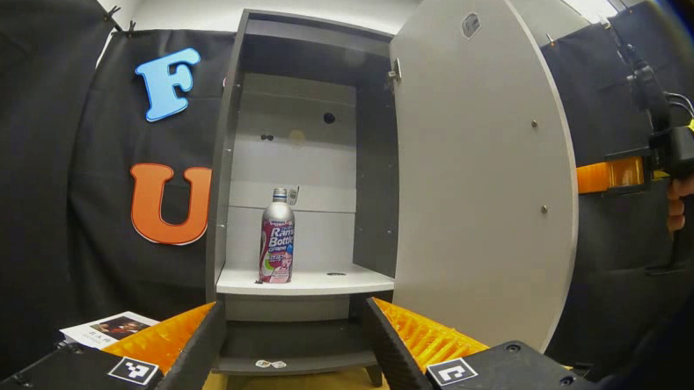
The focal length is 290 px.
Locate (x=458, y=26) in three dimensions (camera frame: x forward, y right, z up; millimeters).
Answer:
(367, 202, 311)

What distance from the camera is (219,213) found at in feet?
1.389

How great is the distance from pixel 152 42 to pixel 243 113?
733mm

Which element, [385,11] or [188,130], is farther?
[385,11]

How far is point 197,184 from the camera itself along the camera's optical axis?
2.589ft

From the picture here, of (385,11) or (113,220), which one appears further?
(385,11)

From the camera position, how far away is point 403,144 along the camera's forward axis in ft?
1.803

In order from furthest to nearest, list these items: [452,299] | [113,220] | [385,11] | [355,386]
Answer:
[385,11]
[113,220]
[355,386]
[452,299]

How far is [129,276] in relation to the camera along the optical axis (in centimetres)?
68.0

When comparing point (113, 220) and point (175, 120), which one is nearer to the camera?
point (113, 220)

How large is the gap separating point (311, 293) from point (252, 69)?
0.671 metres

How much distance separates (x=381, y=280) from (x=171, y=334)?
1.540ft

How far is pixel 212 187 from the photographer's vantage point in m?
0.402

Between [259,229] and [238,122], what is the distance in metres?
0.328

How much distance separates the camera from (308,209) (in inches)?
28.51

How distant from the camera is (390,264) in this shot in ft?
1.855

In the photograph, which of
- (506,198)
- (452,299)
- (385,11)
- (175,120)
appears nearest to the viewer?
(506,198)

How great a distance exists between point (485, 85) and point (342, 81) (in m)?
0.536

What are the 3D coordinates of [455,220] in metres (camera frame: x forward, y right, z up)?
(0.402, 0.164, -0.044)

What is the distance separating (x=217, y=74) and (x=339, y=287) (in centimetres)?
97.9

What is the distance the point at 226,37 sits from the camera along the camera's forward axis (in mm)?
963

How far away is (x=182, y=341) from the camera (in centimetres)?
9.1

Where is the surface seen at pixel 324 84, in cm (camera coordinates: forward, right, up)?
(80.6, -6.2, 38.6)
